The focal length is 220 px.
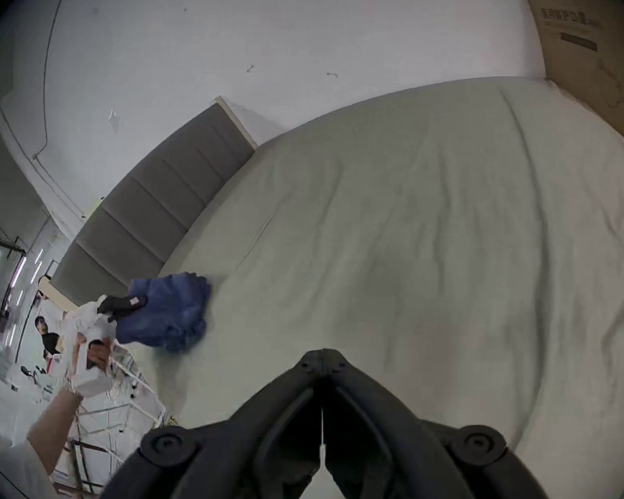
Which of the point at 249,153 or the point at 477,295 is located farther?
the point at 249,153

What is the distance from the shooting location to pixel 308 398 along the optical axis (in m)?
0.07

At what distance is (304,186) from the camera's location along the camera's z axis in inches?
20.10

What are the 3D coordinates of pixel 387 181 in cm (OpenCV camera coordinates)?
(13.2, -12.0, 36.8)

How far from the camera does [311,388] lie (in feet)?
0.25

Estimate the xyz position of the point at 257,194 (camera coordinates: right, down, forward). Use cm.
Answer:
(-16.4, -16.5, 64.6)

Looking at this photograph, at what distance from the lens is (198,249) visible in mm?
630

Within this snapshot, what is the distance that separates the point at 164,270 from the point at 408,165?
32.34 inches

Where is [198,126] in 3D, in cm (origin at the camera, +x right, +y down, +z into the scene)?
(-54.0, -58.5, 87.9)

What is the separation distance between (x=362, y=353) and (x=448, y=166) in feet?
1.06

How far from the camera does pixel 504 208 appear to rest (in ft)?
0.71

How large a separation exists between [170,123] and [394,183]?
62.66 inches

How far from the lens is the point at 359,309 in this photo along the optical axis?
247mm

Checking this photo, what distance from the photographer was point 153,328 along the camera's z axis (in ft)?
1.09

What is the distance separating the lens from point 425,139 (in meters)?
0.40

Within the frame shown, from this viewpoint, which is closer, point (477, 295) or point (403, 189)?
point (477, 295)

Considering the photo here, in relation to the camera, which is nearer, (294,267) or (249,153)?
(294,267)

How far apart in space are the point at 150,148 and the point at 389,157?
6.222 feet

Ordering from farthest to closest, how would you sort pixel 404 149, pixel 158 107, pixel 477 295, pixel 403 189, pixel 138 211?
pixel 158 107 > pixel 138 211 > pixel 404 149 > pixel 403 189 > pixel 477 295

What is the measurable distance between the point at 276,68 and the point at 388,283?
3.509 feet

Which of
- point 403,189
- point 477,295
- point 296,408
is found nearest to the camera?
point 296,408

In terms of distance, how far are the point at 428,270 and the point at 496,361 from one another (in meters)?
0.12

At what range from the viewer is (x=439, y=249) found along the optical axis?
238 mm
